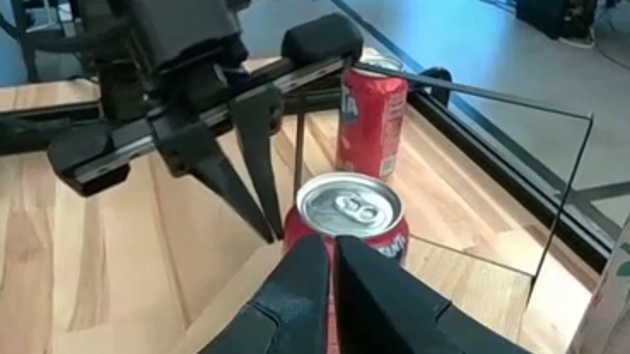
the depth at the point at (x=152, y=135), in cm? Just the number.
30.0

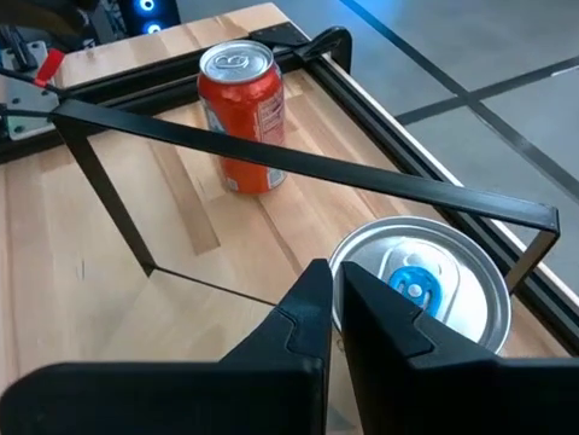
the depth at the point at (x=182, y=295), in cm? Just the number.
26.3

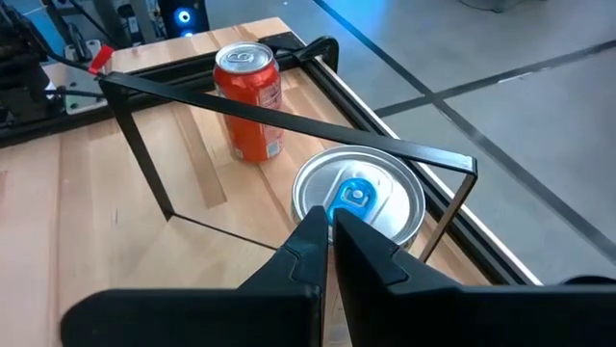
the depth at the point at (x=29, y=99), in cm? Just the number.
37.7

